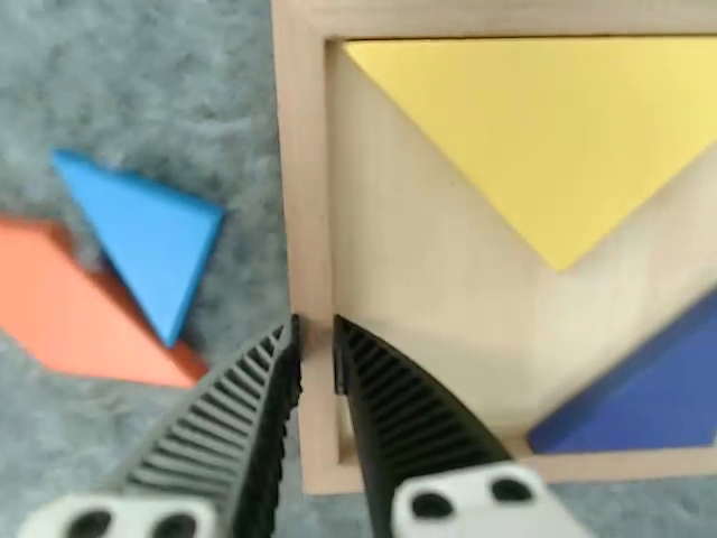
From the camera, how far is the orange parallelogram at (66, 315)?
It's 11.5 cm away.

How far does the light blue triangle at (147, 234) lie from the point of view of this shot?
Somewhere near 10.8 cm.

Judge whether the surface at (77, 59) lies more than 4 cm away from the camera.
Yes.

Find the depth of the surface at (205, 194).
I'd say 11.5 cm.

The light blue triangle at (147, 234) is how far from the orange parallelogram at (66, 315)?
About 2.8 cm, straight-line.

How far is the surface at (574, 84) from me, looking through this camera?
Depth: 10.2 cm.

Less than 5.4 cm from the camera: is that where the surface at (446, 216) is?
No.

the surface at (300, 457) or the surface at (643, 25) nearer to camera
Closer: the surface at (643, 25)

